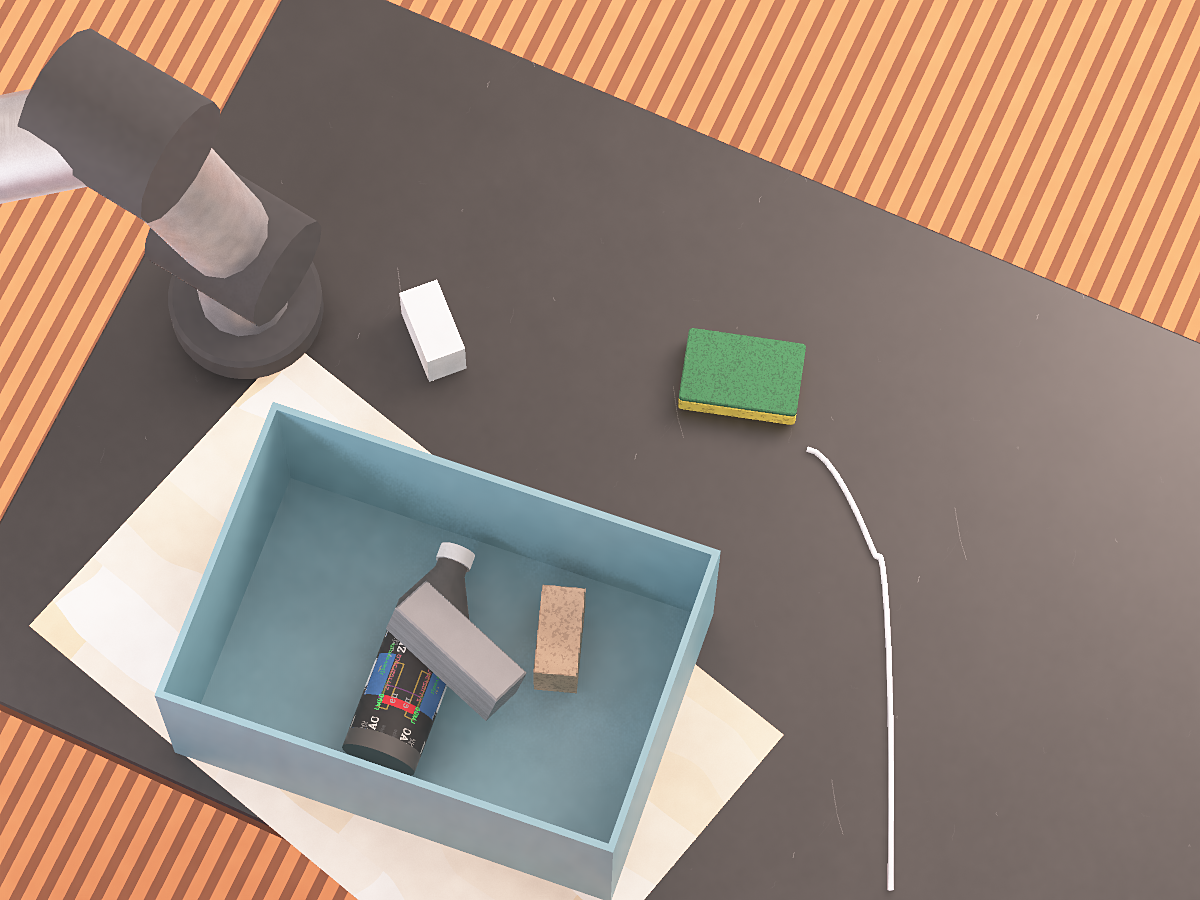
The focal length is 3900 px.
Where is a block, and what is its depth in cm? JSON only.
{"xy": [433, 330], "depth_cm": 328.5}
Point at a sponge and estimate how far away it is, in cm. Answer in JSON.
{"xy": [741, 376], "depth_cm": 329.4}
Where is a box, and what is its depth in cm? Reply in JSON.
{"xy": [559, 638], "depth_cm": 318.6}
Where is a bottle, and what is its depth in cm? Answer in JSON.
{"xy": [406, 682], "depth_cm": 316.1}
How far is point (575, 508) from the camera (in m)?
3.102
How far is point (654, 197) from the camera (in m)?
3.379
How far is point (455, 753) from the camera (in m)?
3.206
